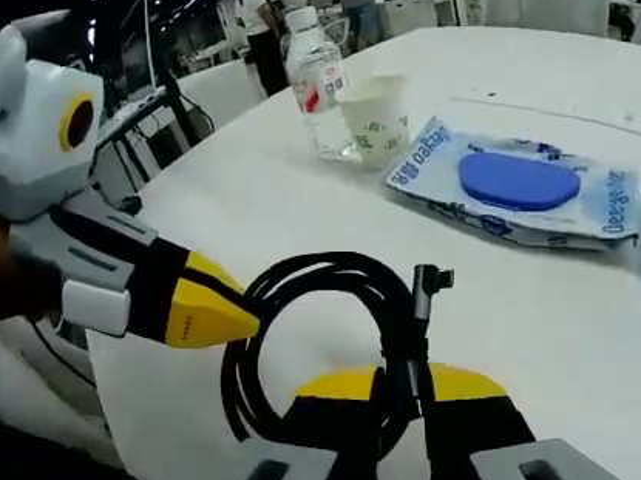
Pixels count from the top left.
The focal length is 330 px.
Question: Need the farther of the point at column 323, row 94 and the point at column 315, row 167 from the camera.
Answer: the point at column 315, row 167

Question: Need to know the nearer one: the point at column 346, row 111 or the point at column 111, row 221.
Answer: the point at column 111, row 221

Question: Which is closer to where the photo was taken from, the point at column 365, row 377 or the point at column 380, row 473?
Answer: the point at column 365, row 377

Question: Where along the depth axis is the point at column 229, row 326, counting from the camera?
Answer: 6.0 inches

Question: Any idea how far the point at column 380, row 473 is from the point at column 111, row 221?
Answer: 8.1 inches

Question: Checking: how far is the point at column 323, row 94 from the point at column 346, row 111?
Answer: 1.8 inches

